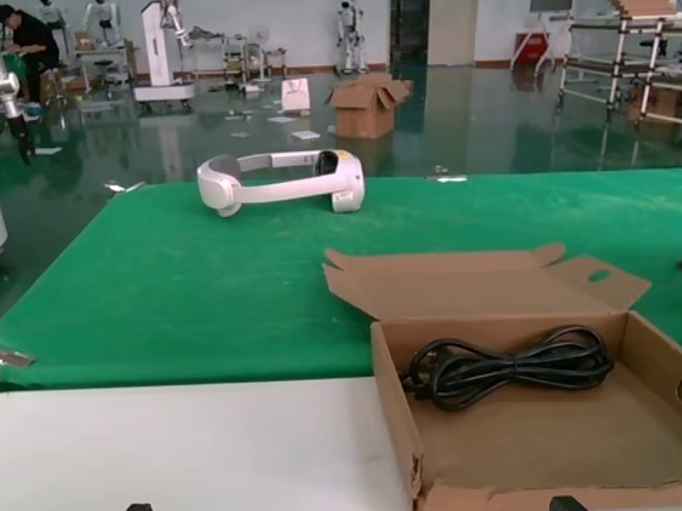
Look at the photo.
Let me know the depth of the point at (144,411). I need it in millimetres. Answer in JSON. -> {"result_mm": 481}
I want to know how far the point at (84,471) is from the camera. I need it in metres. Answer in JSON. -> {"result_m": 0.41}
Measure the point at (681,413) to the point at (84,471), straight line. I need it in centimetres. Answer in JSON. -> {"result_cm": 48}
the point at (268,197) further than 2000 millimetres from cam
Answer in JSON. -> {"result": false}
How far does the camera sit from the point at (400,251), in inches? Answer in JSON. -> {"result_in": 32}
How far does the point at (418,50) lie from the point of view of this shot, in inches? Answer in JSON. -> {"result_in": 264}
